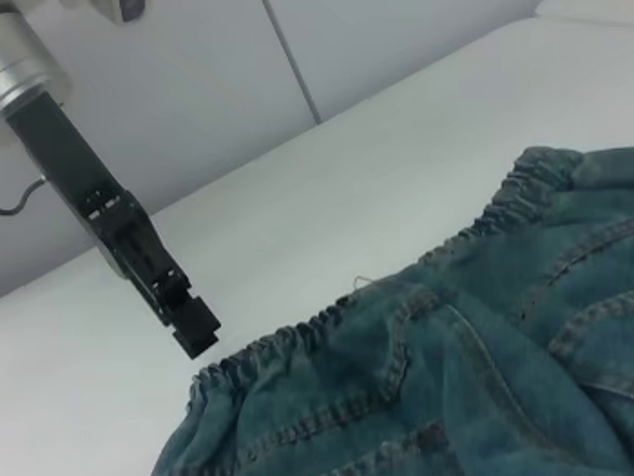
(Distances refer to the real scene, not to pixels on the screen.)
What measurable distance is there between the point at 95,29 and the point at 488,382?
0.517 m

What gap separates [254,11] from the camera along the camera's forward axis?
0.889m

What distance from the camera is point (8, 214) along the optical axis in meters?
0.887

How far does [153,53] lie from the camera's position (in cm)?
87.0

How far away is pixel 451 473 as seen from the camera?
42.6 centimetres

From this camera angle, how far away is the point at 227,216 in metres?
0.825

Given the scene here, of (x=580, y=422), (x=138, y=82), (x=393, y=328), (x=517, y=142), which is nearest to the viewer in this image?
(x=580, y=422)

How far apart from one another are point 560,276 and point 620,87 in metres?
0.253

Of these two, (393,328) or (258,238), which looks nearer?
(393,328)

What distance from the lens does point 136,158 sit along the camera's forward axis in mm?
892

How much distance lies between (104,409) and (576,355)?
0.929 feet

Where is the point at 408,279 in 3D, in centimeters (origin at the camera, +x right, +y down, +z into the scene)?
(4.6, 2.1, 55.2)

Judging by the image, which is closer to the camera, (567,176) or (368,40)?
(567,176)

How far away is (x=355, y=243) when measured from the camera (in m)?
0.681

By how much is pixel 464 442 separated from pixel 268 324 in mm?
219

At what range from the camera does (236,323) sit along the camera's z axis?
648mm

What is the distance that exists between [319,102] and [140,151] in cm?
15.9

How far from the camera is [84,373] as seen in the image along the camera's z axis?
0.673 m

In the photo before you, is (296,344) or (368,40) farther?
(368,40)

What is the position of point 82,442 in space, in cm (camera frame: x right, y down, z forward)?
(-12.8, 11.1, 59.2)

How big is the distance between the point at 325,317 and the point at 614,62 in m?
0.334

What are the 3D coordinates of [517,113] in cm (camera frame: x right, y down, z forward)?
(13.7, -8.6, 76.3)

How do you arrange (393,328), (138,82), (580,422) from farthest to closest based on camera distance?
(138,82)
(393,328)
(580,422)
